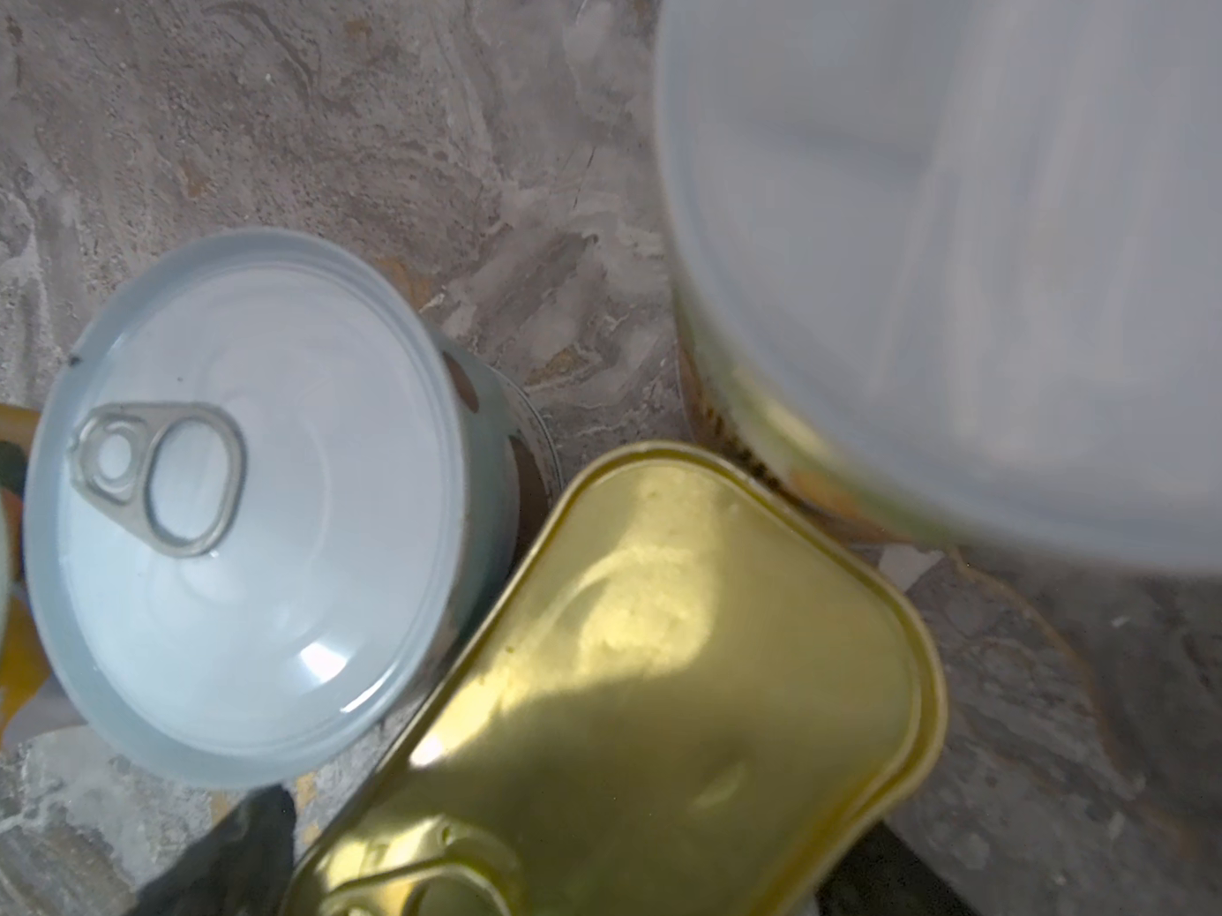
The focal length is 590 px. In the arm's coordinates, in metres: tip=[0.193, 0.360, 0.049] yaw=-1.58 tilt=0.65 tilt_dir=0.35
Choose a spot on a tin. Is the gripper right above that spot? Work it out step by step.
Tin: at (296, 477)
Going straight down, the gripper lands at: (539, 811)
Error right in the image ~ -0.029 m
Error up in the image ~ 0.049 m
Image right, in the arm's axes = (cos(yaw), sin(yaw)) = (cos(-1.58), sin(-1.58)) = (-0.009, -1.000)
Image up, in the arm's axes = (-sin(yaw), cos(yaw)) = (1.000, -0.009)
Move = error right * image right + error up * image up = -0.029 * (-0.009, -1.000) + 0.049 * (1.000, -0.009) = (0.049, 0.029) m
Target = tip + move = (0.193, 0.360) + (0.049, 0.029) = (0.242, 0.389) m
Distance to move = sqrt(0.049**2 + 0.029**2) = 0.057 m
Lined up (within 0.02 m)? 0.057 >= 0.02, so no
